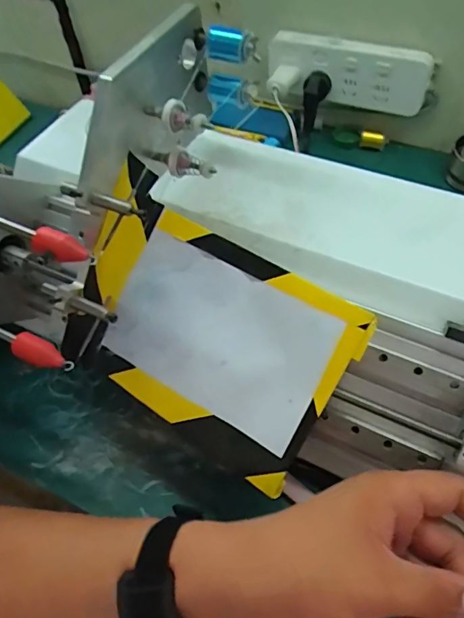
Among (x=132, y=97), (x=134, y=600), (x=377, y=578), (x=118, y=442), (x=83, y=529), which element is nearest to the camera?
(x=377, y=578)

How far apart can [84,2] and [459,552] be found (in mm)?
875

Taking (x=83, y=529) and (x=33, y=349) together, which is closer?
(x=83, y=529)

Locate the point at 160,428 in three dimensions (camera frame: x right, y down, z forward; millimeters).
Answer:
(-67, 112, 450)

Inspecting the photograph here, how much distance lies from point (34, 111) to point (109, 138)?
0.749 metres

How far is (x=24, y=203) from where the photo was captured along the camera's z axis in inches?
17.20

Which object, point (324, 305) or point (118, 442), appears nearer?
point (324, 305)

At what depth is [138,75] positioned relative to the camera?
1.132 feet

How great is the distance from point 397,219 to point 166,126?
201 millimetres

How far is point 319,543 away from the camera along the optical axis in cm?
26.3

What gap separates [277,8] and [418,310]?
23.87 inches

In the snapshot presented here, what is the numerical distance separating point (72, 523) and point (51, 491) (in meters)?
0.099

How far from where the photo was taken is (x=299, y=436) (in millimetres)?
338

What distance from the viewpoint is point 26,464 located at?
44.2 cm

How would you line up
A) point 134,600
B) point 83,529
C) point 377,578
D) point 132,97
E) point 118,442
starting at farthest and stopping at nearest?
point 118,442, point 132,97, point 83,529, point 134,600, point 377,578

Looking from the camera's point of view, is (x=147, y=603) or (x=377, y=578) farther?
(x=147, y=603)

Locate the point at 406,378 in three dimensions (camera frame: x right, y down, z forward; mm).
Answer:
(127, 50, 346)

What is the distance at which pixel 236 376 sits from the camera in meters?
0.357

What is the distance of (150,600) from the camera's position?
0.907ft

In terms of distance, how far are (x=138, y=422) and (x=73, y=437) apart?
62 mm

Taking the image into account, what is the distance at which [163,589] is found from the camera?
27.3cm

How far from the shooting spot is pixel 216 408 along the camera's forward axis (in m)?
0.361

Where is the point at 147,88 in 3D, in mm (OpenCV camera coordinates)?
(-64, -167, 362)
